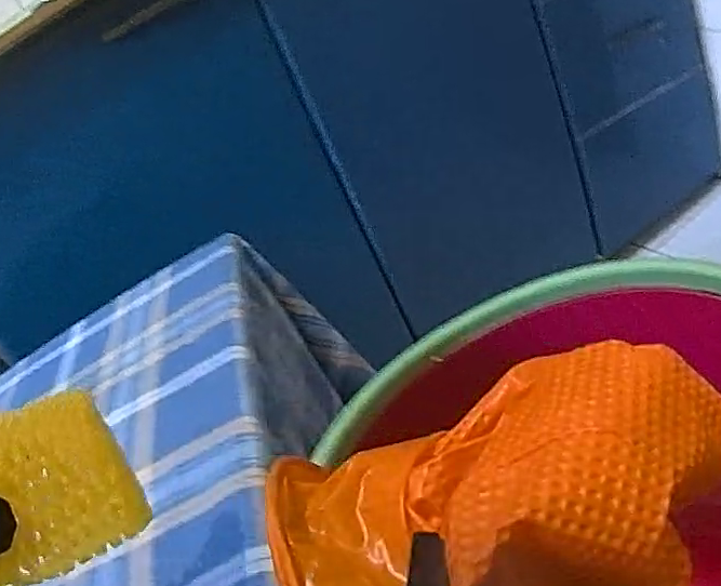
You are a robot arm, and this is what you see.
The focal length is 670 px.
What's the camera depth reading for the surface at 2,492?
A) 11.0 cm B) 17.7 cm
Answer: B
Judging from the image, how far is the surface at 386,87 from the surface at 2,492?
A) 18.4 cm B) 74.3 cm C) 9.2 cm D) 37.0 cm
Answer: B
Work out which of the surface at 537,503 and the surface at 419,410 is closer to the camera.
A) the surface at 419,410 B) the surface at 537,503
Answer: B
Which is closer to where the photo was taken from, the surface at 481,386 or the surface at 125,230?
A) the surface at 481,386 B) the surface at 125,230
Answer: A
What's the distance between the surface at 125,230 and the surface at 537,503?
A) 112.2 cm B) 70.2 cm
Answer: B
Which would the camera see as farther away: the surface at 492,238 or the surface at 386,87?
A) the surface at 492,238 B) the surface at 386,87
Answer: A
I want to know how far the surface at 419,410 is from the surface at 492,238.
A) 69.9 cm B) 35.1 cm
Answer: A
